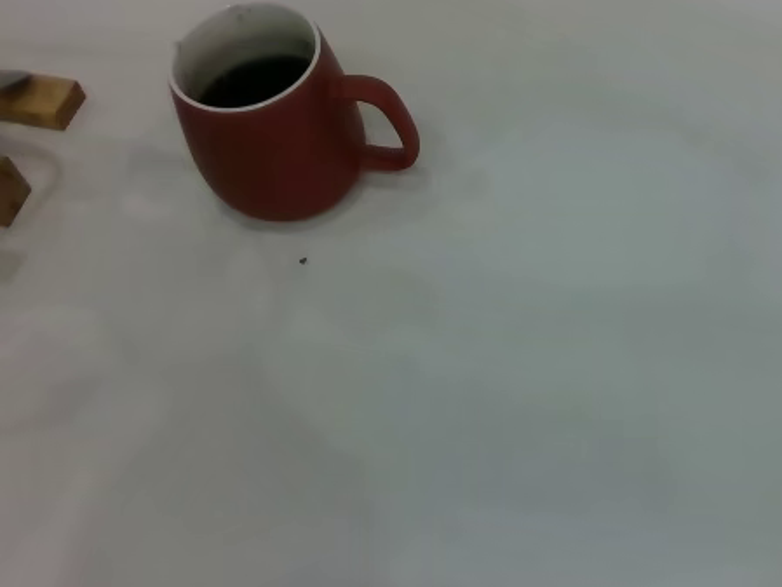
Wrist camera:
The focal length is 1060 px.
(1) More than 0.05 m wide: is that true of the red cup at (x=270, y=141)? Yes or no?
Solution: Yes.
